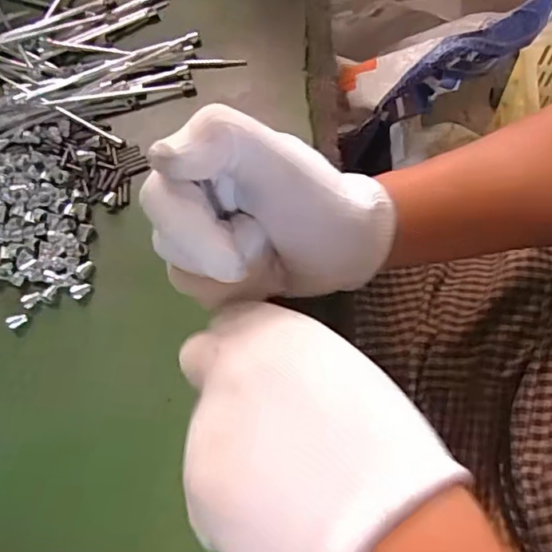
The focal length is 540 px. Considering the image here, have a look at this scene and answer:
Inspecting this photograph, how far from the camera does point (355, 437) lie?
7.11 inches

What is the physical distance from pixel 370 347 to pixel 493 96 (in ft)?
2.300

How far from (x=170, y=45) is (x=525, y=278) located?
301 mm

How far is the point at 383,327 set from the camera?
411 mm

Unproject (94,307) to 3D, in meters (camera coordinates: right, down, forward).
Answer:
(-0.096, 0.015, 0.305)

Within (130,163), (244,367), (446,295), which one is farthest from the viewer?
(446,295)

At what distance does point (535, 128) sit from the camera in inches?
11.51

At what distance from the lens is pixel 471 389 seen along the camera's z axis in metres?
0.388

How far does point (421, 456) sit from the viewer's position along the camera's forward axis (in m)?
0.183

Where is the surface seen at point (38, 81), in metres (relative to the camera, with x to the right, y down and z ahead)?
(-0.147, -0.122, 0.341)

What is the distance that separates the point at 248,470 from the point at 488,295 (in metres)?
0.273

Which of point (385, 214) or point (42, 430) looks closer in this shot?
point (385, 214)

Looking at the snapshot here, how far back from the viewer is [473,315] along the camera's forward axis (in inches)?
15.45

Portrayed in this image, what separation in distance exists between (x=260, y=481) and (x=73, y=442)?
14.1cm

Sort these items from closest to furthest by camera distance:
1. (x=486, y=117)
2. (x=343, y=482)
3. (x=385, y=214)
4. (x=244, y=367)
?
(x=343, y=482), (x=244, y=367), (x=385, y=214), (x=486, y=117)

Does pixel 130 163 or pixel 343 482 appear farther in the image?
pixel 130 163

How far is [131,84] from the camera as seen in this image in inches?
13.30

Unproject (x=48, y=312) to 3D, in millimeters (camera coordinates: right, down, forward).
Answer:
(-121, 18, 307)

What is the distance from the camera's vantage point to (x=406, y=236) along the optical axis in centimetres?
26.8

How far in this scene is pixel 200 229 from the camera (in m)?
0.209

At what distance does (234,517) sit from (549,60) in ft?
2.696

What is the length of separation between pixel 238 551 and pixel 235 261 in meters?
0.097

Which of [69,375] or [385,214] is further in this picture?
[69,375]
